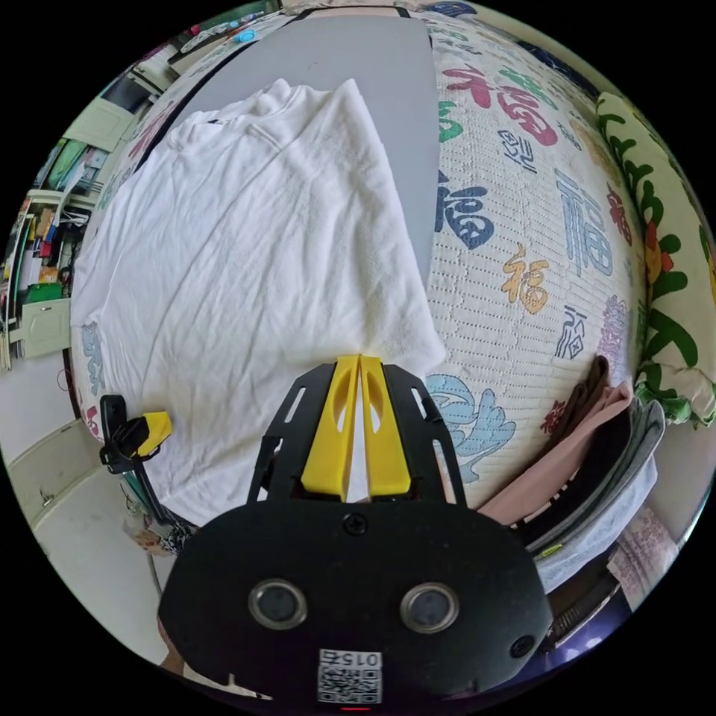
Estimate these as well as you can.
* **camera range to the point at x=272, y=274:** 18.8cm
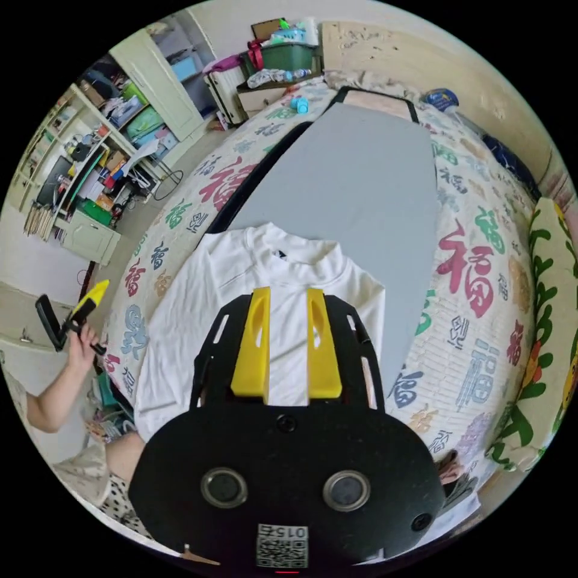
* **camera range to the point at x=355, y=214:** 37.2cm
